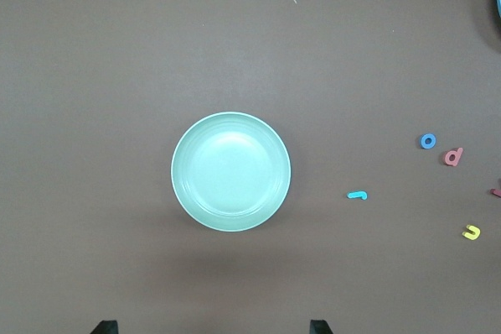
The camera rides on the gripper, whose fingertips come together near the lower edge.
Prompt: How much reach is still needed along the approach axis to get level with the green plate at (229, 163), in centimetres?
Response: roughly 39.8 cm

